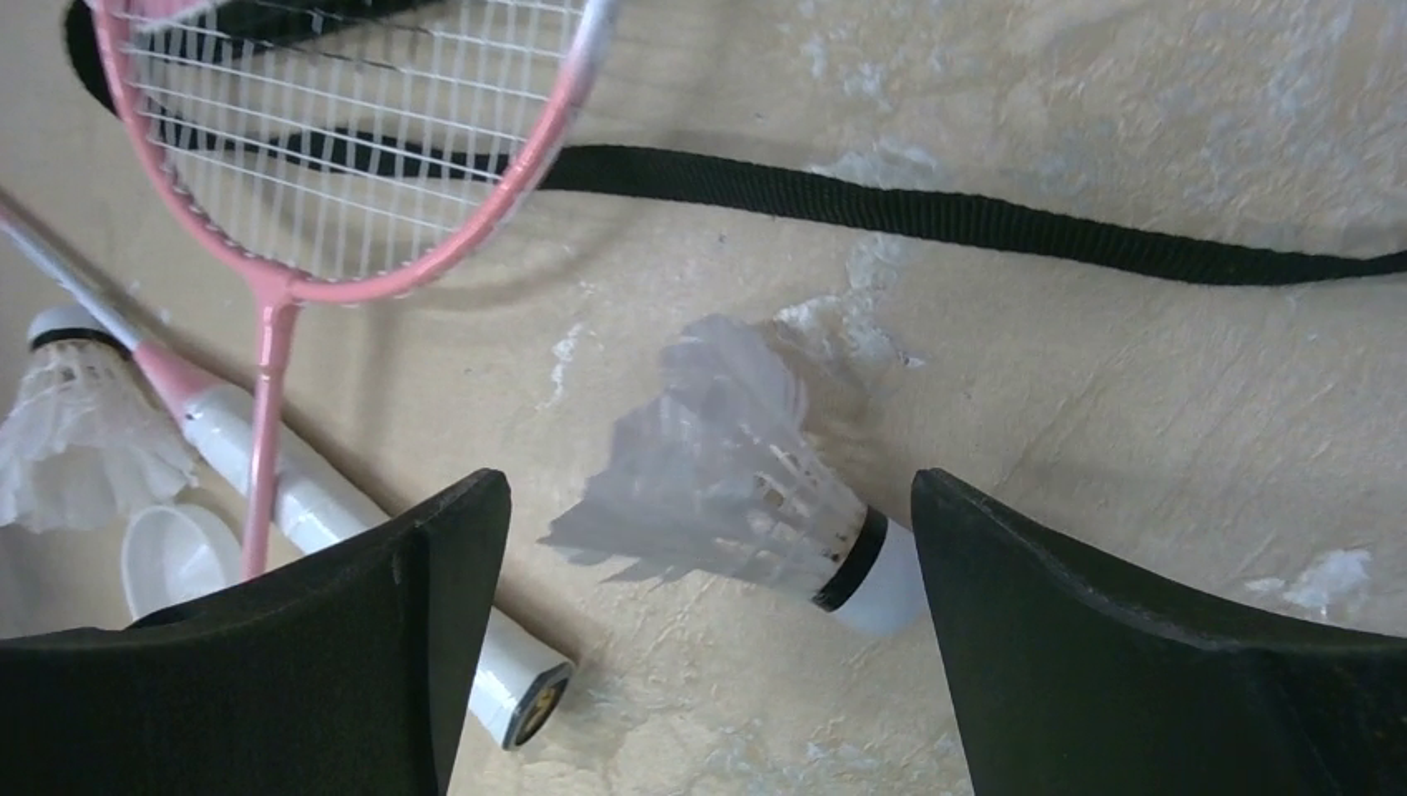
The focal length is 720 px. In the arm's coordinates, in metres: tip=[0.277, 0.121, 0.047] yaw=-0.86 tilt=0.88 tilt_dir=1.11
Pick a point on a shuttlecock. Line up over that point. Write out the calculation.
Shuttlecock: pixel (70, 485)
Spot straight below the gripper: (721, 477)
Gap right in the image ≈ -0.276 m
Gap up in the image ≈ -0.026 m
Image right, in the arm's axes = (cos(yaw), sin(yaw)) = (cos(-0.86), sin(-0.86)) = (0.652, -0.758)
Image up, in the arm's axes = (-sin(yaw), cos(yaw)) = (0.758, 0.652)
Move = gap right × image right + gap up × image up = -0.276 × (0.652, -0.758) + (-0.026) × (0.758, 0.652) = (-0.200, 0.192) m
Goal = tip + move = (0.277, 0.121) + (-0.200, 0.192) = (0.077, 0.313) m
Distance to move = √((-0.200)² + 0.192²) = 0.277 m
Lined up before moving (within 0.02 m)? 0.277 ≥ 0.02, so no
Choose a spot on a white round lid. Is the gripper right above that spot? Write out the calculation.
White round lid: pixel (178, 543)
Spot straight below the gripper: (721, 477)
Gap right in the image ≈ -0.253 m
Gap up in the image ≈ -0.053 m
Image right, in the arm's axes = (cos(yaw), sin(yaw)) = (cos(-0.86), sin(-0.86)) = (0.652, -0.758)
Image up, in the arm's axes = (-sin(yaw), cos(yaw)) = (0.758, 0.652)
Move = gap right × image right + gap up × image up = -0.253 × (0.652, -0.758) + (-0.053) × (0.758, 0.652) = (-0.205, 0.157) m
Goal = tip + move = (0.277, 0.121) + (-0.205, 0.157) = (0.072, 0.278) m
Distance to move = √((-0.205)² + 0.157²) = 0.258 m
Lined up (within 0.02 m)? 0.258 ≥ 0.02, so no
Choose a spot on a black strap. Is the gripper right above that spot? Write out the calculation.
Black strap: pixel (637, 173)
Spot straight below the gripper: (721, 477)
Gap right in the image ≈ -0.034 m
Gap up in the image ≈ 0.071 m
Image right, in the arm's axes = (cos(yaw), sin(yaw)) = (cos(-0.86), sin(-0.86)) = (0.652, -0.758)
Image up, in the arm's axes = (-sin(yaw), cos(yaw)) = (0.758, 0.652)
Move = gap right × image right + gap up × image up = -0.034 × (0.652, -0.758) + 0.071 × (0.758, 0.652) = (0.032, 0.072) m
Goal = tip + move = (0.277, 0.121) + (0.032, 0.072) = (0.309, 0.193) m
Distance to move = √(0.032² + 0.072²) = 0.079 m
Lined up (within 0.02 m)? 0.079 ≥ 0.02, so no
